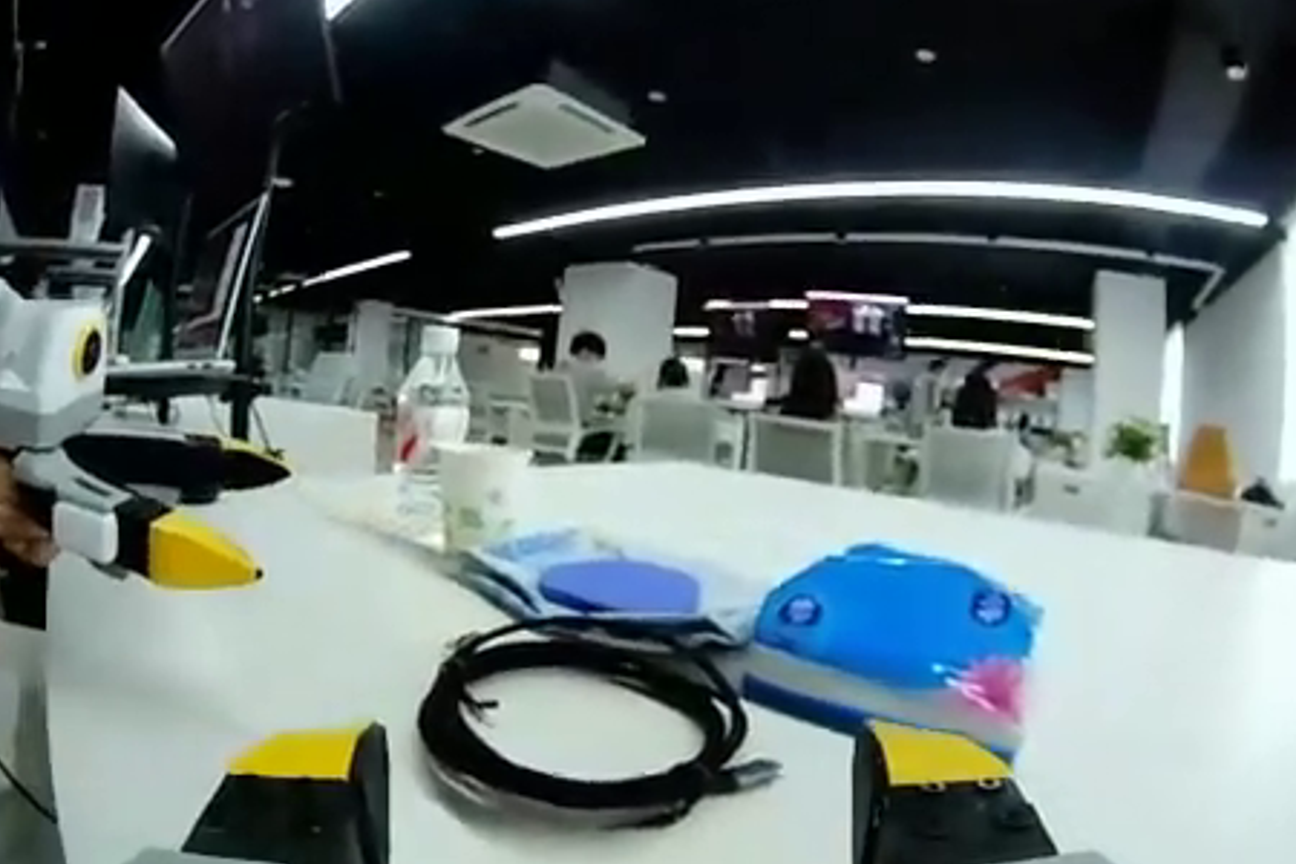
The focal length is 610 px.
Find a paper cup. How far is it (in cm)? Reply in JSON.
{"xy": [479, 479], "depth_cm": 44.7}
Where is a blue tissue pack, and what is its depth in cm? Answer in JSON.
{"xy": [882, 632], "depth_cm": 23.9}
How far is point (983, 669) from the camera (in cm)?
20.9
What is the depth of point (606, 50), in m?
2.634
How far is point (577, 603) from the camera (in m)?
0.358
